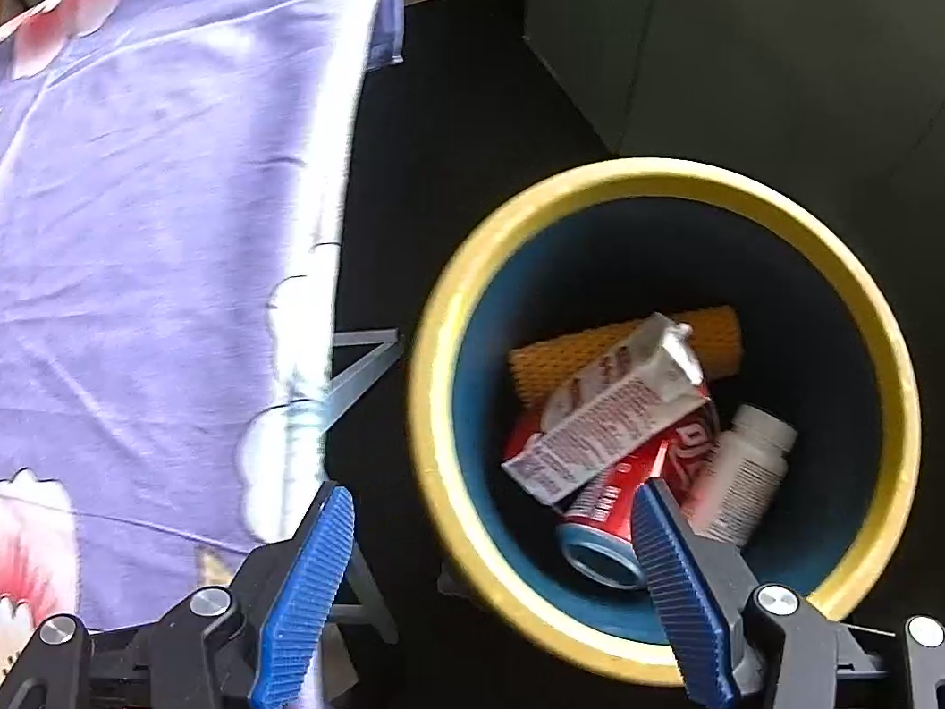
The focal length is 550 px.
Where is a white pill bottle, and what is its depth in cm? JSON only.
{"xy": [746, 471], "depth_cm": 28.0}
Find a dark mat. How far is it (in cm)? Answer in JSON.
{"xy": [473, 127], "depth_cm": 106.3}
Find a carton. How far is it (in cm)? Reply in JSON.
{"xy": [607, 413], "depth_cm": 27.8}
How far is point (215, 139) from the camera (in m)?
0.208
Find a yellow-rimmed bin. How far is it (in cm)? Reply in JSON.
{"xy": [884, 341], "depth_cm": 21.5}
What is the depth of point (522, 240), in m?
0.244
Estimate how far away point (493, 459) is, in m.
0.310
